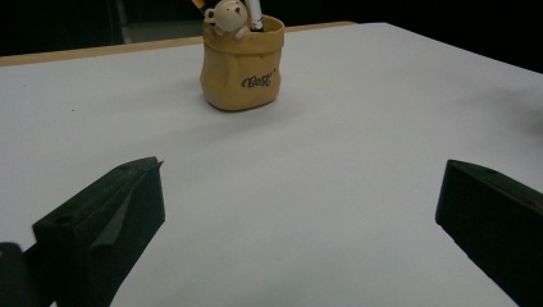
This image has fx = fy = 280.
Prompt: Depth of the holder seen at (x=241, y=65) from the viewer, in centimetres? Roughly is fine. Format: JSON
Response: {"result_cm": 25}

Prompt: How far are the holder seen at (x=241, y=65) and the surface at (x=178, y=115) from each other, in centimetres? Roughly is fine. Format: JSON
Response: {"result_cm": 8}

Prompt: Along the viewing direction, how far away is the surface at (x=427, y=266), in centimetres? Roughly is fine. Format: JSON
Response: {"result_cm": 17}

Prompt: Camera-to-surface at (x=178, y=115) range, in centimetres? Roughly is fine. Format: JSON
Response: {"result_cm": 27}

Prompt: What distance is there between the surface at (x=348, y=269) and the surface at (x=179, y=255), in centimetres? Roughly is fine. Format: JSON
Response: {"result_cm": 10}

Prompt: 9.1 centimetres — is the surface at (x=348, y=269) closer than that to the camera? Format: JSON
Response: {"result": false}

Prompt: How far back from the lens is the surface at (x=374, y=56), in centimetres? Roughly is fine. Format: JSON
Response: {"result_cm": 46}

